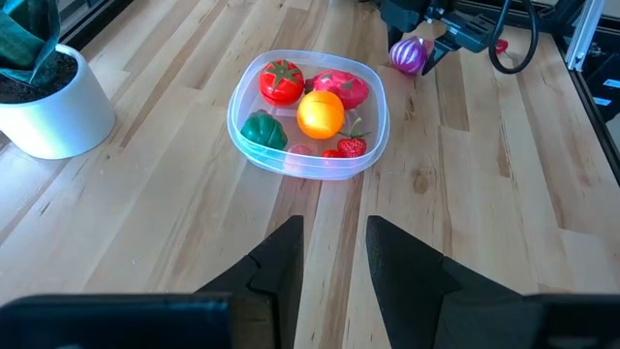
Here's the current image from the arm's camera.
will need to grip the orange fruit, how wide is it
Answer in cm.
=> 5.1 centimeters
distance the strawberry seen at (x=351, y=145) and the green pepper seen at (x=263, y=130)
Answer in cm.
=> 9.1 centimeters
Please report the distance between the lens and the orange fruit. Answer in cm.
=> 33.0 centimeters
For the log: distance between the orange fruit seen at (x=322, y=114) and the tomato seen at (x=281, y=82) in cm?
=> 6.4 centimeters
